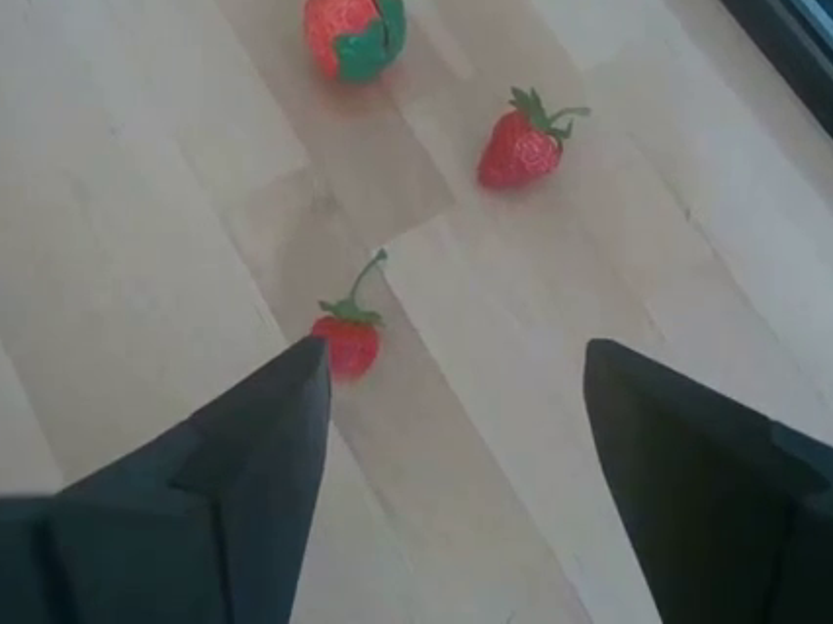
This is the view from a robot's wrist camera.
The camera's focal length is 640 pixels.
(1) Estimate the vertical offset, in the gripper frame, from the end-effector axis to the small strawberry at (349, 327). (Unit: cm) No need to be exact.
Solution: Down by 5 centimeters.
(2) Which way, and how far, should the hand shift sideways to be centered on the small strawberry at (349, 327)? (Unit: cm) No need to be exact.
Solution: Left by 3 centimeters.
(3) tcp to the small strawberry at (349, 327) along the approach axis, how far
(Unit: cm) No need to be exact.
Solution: 13 centimeters.
